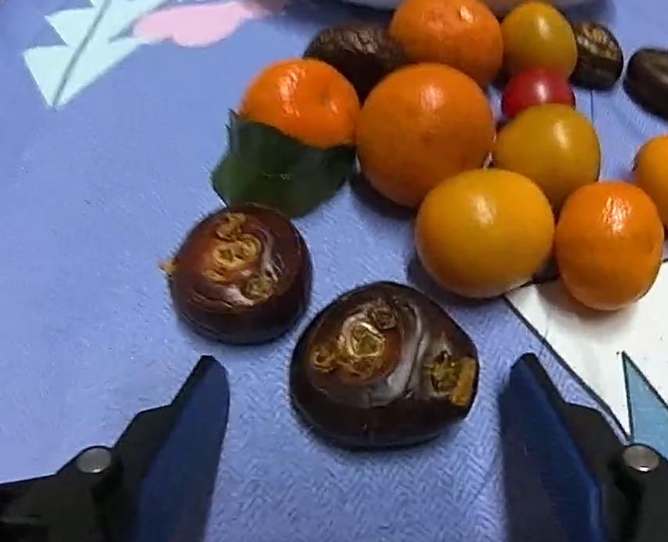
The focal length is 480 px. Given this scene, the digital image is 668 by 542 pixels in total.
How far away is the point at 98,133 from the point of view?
0.616 feet

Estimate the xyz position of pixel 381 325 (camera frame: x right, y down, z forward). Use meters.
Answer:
(0.011, 0.013, 0.115)

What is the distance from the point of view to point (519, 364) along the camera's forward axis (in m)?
0.112

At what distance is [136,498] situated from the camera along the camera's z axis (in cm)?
7.0

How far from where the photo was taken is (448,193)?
4.90 inches

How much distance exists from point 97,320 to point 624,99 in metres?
0.238

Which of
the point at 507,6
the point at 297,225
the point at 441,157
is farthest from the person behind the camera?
the point at 507,6

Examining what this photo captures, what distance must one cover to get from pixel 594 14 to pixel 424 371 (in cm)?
25.8

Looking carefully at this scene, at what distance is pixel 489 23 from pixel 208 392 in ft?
0.526

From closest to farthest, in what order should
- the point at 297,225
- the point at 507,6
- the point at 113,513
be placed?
the point at 113,513 < the point at 297,225 < the point at 507,6

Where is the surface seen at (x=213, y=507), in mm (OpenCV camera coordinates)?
(-32, 61, 111)

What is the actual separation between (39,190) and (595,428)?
0.676 feet

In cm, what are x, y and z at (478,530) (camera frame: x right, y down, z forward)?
(3.5, 6.6, 10.4)

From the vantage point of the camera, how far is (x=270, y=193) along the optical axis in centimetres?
15.2

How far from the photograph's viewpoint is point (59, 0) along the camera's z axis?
0.273m

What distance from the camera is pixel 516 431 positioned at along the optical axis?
11.7cm

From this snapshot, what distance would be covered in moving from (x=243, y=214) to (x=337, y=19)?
5.78 inches

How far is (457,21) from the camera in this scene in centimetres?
15.7

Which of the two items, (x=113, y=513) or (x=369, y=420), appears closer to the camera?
(x=113, y=513)

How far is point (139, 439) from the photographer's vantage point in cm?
8.4

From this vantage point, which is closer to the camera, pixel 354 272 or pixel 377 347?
pixel 377 347

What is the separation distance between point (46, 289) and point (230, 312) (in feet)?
0.257
